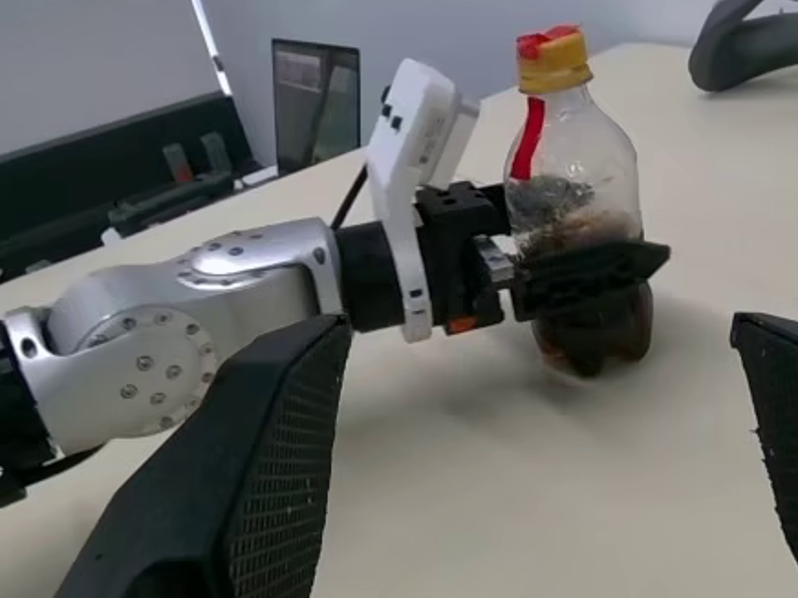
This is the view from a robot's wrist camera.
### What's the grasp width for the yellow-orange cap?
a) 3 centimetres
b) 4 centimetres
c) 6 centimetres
a

